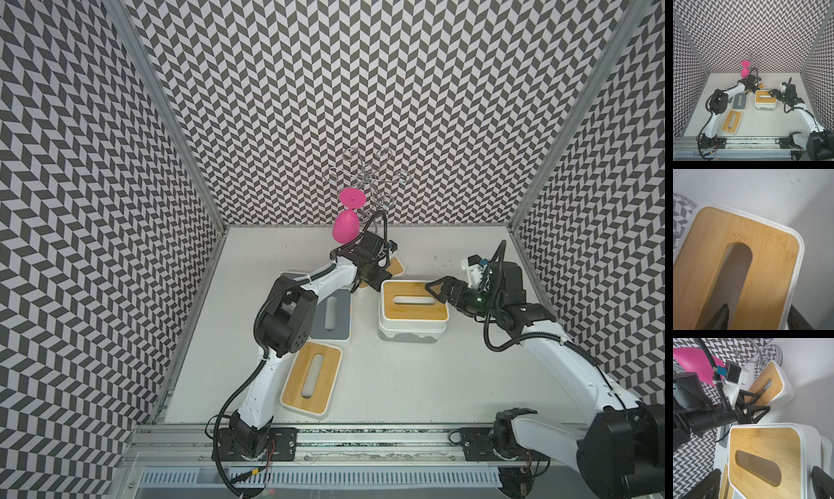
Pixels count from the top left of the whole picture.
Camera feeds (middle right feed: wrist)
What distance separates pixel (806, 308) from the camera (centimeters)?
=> Pixel (806, 308) sits about 13.7 cm away.
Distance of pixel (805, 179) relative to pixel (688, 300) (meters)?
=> roughly 0.259 m
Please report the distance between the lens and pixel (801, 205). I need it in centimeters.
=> I'd say 17.7 cm.
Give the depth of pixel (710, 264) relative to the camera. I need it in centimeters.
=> Estimated at 8.0 cm.
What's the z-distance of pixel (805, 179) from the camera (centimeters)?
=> It's about 18.8 cm away.
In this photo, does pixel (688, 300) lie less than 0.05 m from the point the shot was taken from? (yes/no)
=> no
